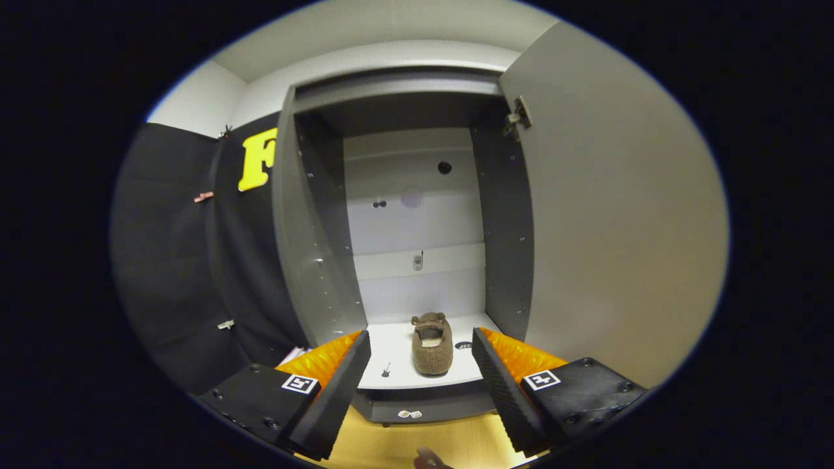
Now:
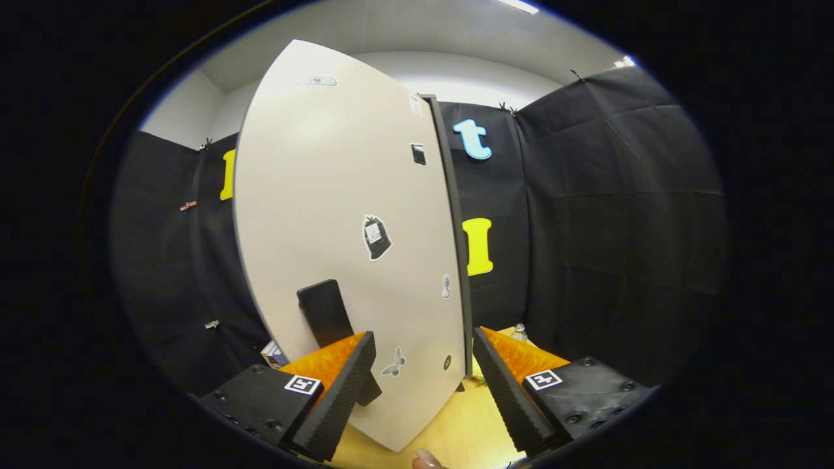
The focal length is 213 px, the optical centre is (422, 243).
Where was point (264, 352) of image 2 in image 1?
[280, 368]
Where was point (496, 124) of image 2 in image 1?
hidden
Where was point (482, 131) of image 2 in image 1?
hidden
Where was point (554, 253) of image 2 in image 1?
hidden
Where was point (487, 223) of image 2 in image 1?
hidden
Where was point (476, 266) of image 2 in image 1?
hidden
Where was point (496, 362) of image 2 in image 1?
on the gripper
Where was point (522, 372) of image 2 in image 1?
on the gripper
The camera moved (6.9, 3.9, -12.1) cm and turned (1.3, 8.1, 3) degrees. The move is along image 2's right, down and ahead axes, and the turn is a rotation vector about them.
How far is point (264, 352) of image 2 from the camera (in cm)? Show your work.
In image 1: (280, 368)
Lens distortion: too large to triangulate
Depth ≈ 44.3 cm
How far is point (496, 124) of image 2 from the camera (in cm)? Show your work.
In image 1: hidden, so can't triangulate
Depth ≈ 102.9 cm
